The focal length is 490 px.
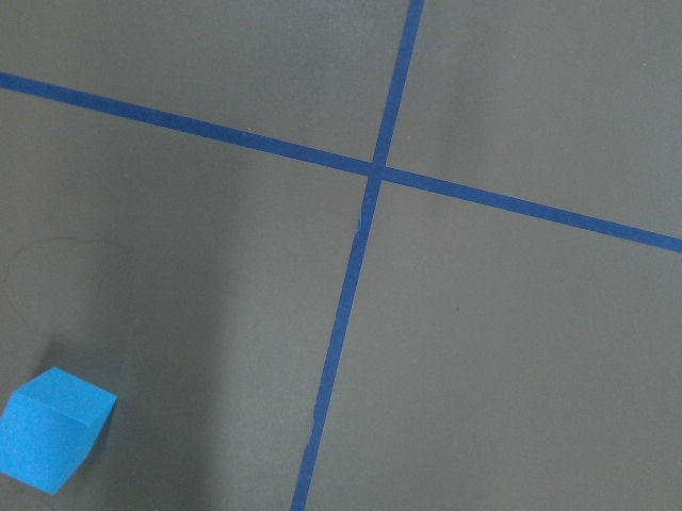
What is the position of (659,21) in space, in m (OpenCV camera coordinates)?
(0.241, -0.176, 0.371)

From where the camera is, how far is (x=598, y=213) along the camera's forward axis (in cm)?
37.6

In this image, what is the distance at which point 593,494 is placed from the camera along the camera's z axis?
1.281ft

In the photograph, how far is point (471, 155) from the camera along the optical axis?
362 millimetres

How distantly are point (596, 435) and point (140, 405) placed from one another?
1.144 ft

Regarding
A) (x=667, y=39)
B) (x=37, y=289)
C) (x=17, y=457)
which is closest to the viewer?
(x=17, y=457)

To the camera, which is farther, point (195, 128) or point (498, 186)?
point (498, 186)

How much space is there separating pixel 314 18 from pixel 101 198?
0.194 meters

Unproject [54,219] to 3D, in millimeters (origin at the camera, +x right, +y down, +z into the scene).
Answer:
(-196, -23, 335)

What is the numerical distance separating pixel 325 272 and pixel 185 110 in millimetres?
149

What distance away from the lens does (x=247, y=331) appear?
35.4 centimetres

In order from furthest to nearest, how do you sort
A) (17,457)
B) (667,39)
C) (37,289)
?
(667,39) > (37,289) > (17,457)

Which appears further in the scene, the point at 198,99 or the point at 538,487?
the point at 538,487

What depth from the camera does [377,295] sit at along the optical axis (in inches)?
14.26

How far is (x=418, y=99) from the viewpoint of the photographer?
0.356 meters

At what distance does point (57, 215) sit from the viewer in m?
0.335

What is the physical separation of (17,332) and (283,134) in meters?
0.230

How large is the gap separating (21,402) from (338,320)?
0.665ft

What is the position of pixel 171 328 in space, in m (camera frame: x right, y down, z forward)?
(-0.121, 0.053, 0.348)

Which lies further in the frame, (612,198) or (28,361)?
(612,198)

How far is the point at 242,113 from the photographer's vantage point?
1.127 feet

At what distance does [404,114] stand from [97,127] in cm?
21.3

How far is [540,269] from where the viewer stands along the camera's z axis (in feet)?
1.227
